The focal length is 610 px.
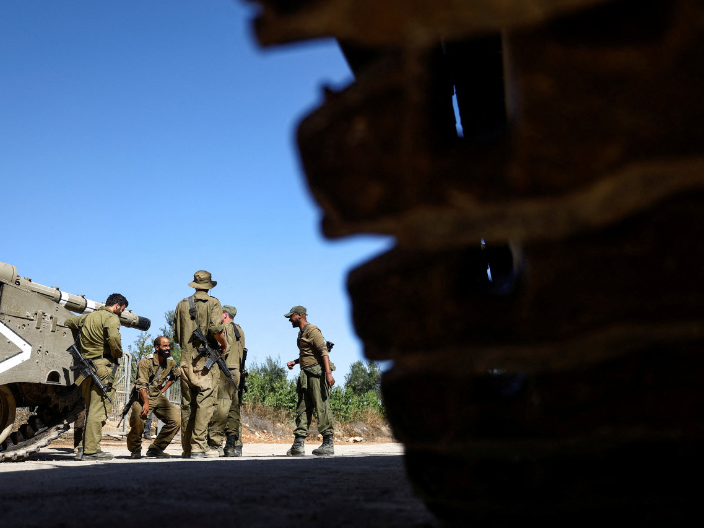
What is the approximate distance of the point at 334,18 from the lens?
0.92 meters

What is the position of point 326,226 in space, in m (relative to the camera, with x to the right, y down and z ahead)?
(-0.04, -0.06, 1.06)

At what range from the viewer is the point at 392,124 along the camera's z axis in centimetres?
98

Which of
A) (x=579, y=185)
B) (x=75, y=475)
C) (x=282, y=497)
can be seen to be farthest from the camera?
(x=75, y=475)

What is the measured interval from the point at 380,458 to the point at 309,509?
396 centimetres

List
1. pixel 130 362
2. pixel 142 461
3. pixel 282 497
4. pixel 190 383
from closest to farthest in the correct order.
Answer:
pixel 282 497 < pixel 142 461 < pixel 190 383 < pixel 130 362

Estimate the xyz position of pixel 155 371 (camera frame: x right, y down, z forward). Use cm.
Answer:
(-276, 152, 855)

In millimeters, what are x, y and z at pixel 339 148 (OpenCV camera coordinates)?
(-21, -195, 1033)

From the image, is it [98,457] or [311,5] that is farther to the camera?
[98,457]

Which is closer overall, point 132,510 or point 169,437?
point 132,510

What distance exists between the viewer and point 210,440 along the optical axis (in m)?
7.42

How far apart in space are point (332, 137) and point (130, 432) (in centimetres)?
762

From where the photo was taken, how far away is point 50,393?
27.3ft

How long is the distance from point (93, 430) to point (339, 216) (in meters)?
6.60

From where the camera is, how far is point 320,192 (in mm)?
1048

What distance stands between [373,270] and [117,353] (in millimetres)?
6736

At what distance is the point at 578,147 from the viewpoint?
877 mm

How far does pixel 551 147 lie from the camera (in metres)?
0.89

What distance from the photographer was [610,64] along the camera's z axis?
0.87m

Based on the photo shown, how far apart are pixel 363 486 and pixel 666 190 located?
2526mm

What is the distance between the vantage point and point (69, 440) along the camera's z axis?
528 inches

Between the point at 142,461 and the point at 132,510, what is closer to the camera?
the point at 132,510

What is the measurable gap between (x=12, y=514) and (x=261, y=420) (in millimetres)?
20354
